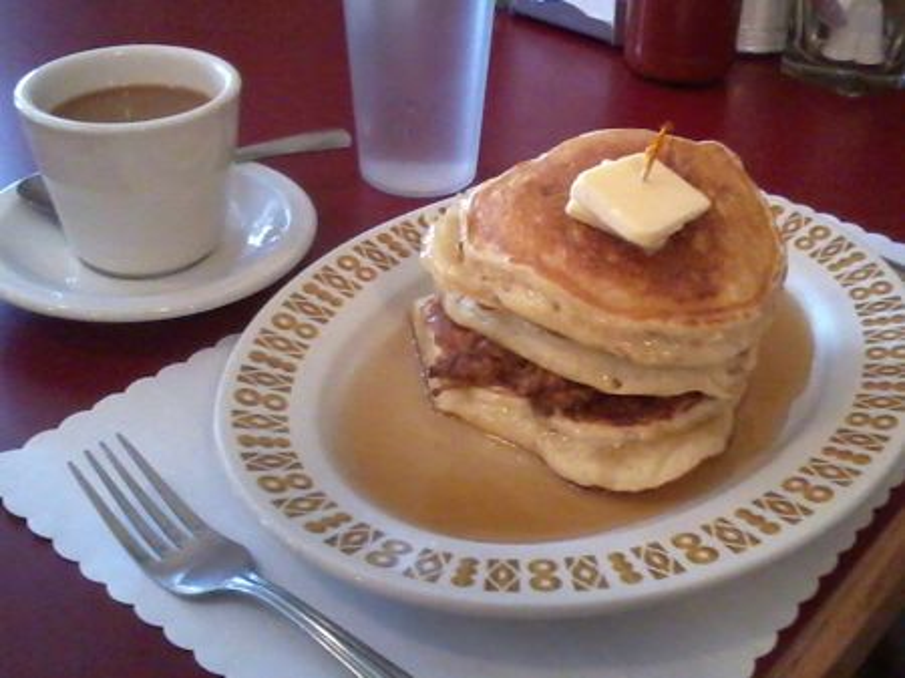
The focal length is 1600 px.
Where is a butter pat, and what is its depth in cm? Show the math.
Pixel: (634, 200)
Edges: (570, 192), (706, 210)
Span in pixels = sqrt((706 - 570)^2 + (210 - 192)^2) = 137 px
Actual span ≈ 4.8 cm
Depth = focal length * actual span / span in pixels = 1600 * 4.8 / 137 = 56.1 cm
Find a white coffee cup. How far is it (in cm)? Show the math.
Pixel: (135, 161)
Edges: (101, 49), (169, 272)
Span in pixels = sqrt((169 - 101)^2 + (272 - 49)^2) = 233 px
Actual span ≈ 9.2 cm
Depth = focal length * actual span / span in pixels = 1600 * 9.2 / 233 = 63.2 cm
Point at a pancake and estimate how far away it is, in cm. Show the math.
Pixel: (610, 270)
Edges: (433, 234), (783, 274)
Span in pixels = sqrt((783 - 433)^2 + (274 - 234)^2) = 352 px
Actual span ≈ 12.1 cm
Depth = focal length * actual span / span in pixels = 1600 * 12.1 / 352 = 55.0 cm
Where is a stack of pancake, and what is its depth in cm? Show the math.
Pixel: (598, 314)
Edges: (417, 339), (775, 294)
Span in pixels = sqrt((775 - 417)^2 + (339 - 294)^2) = 361 px
Actual span ≈ 12.6 cm
Depth = focal length * actual span / span in pixels = 1600 * 12.6 / 361 = 55.8 cm
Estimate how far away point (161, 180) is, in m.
0.62
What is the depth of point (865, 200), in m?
0.73
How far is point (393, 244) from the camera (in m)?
0.65
